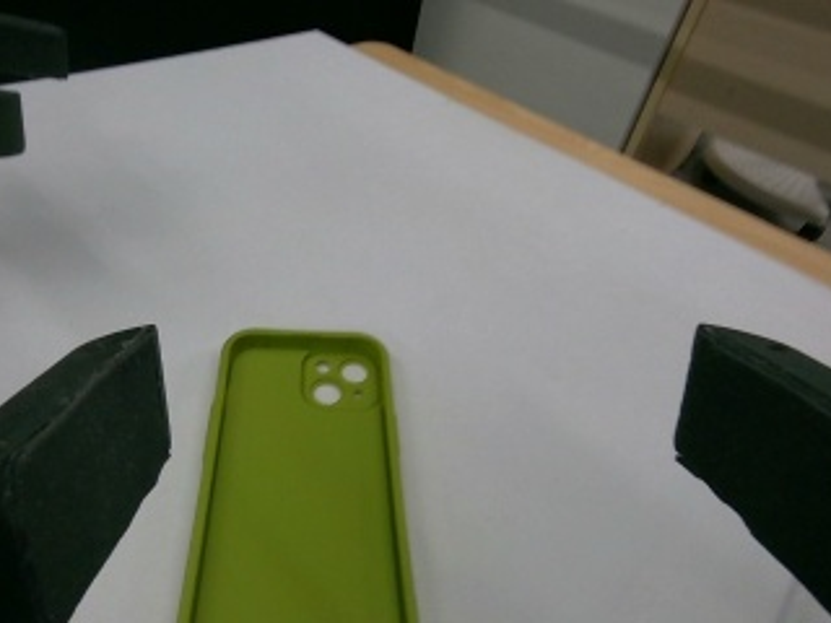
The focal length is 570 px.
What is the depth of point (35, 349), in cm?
25.5
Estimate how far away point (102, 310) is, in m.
0.277
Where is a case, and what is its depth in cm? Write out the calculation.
Pixel: (305, 507)
Endpoints: (203, 476), (398, 476)
Span in pixels = 398 − 203 = 195 px
Physical span ≈ 7.4 cm
Depth = focal length × physical span ÷ span in pixels = 570 × 7.4 ÷ 195 = 21.6 cm
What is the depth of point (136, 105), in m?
0.440
